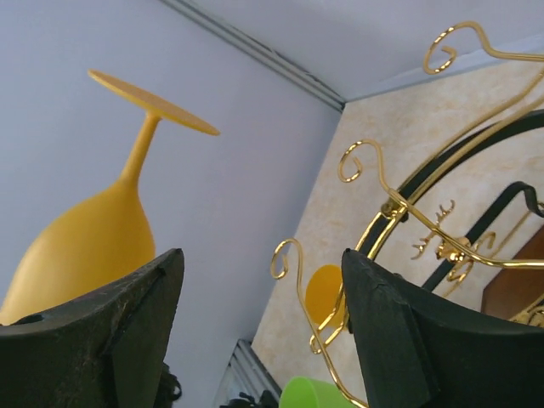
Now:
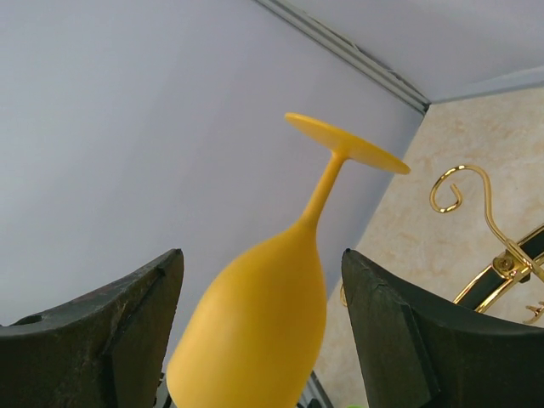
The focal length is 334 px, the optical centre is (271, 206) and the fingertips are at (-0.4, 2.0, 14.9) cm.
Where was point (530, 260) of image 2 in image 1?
[405, 201]
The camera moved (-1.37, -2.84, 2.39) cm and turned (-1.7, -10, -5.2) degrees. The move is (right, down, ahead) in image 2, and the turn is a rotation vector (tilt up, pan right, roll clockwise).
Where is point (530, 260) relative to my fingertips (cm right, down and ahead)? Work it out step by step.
Same point in image 1: (405, 201)
Lens distortion: small
Without the rotation = (405, 201) rotated by (1.7, 10, 5.2) degrees = (479, 206)
Parallax in y = 206 - 260 = -54 px
Pixels from centre = 206 - 206 = 0 px
Depth = (focal length * move down - pixels from centre * move ahead) / parallax = (334 * (-2.84) - 0 * 2.39) / (-54) = (-948.56 - 0) / (-54) = -948.56 / (-54) = 17.6 cm
Right of the camera: about 13.8 cm
Down from the camera: about 2.9 cm
Offset = (right, down, depth) - fingertips = (13.8, 2.9, 17.6) - (-0.4, 2.0, 14.9) = (14.2, 0.9, 2.7) cm
Between the fingers? no
